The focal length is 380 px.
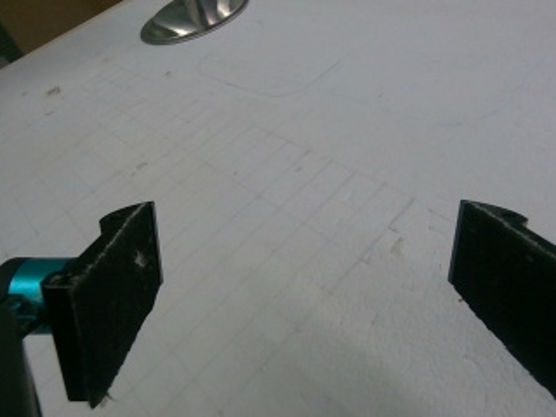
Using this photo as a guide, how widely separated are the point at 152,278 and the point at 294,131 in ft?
0.646

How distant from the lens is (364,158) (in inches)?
9.28

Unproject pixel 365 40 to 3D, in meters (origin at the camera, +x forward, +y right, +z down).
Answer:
(0.331, 0.076, -0.147)

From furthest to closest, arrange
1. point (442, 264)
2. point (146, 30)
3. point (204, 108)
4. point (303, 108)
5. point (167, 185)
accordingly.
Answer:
point (146, 30), point (204, 108), point (303, 108), point (167, 185), point (442, 264)

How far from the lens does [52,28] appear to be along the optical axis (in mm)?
1725

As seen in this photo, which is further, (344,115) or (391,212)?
(344,115)

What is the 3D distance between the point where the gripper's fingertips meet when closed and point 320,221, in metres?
0.101

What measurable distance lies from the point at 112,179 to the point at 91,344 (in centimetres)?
24.4

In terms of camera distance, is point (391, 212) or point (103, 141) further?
point (103, 141)

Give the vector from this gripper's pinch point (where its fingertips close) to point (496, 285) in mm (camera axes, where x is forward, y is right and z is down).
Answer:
(-27, 44, 11)

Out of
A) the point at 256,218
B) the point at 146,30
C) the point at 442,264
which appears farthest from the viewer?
the point at 146,30

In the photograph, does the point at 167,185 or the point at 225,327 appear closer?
the point at 225,327

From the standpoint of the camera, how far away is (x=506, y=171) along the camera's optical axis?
0.205m

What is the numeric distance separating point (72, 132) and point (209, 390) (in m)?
0.293

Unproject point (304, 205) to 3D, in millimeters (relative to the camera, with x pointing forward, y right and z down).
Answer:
(222, 16, -2)

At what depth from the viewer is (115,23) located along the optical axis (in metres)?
0.547

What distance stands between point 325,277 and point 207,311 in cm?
6.2

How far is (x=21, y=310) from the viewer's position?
0.066 m

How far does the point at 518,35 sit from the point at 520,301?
0.283 metres

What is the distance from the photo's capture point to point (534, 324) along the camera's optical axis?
7.6cm

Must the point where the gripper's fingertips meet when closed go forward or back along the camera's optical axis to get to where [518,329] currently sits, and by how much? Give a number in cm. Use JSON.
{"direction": "back", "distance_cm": 3.3}

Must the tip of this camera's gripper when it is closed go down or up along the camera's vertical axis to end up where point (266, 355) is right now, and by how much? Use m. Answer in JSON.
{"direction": "down", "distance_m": 0.059}

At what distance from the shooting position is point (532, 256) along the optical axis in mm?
75

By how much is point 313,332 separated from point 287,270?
3.6cm

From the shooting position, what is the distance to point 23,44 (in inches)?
67.45

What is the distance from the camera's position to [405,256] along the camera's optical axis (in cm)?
18.5

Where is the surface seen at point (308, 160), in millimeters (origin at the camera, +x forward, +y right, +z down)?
(247, 20, -31)
